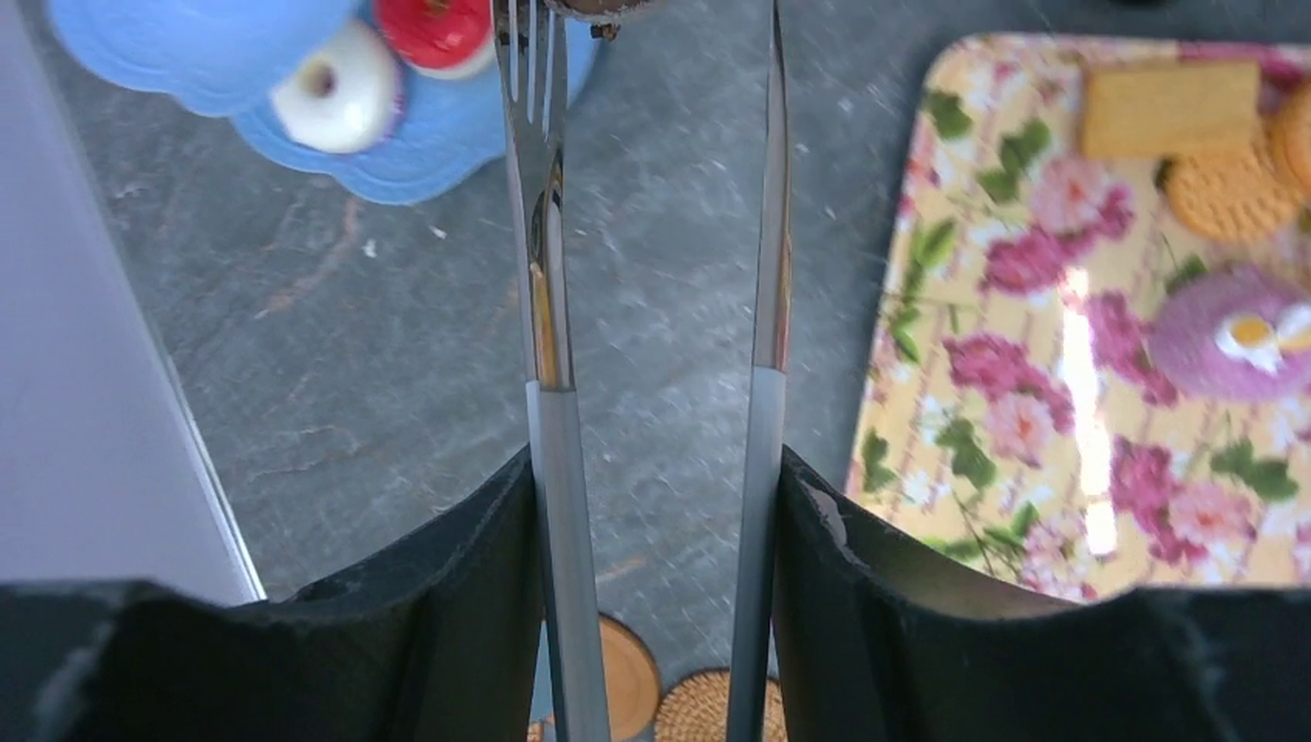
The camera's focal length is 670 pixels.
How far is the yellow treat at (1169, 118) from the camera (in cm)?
25.6
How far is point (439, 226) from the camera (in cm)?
37.3
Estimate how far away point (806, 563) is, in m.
0.096
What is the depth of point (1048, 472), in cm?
31.3
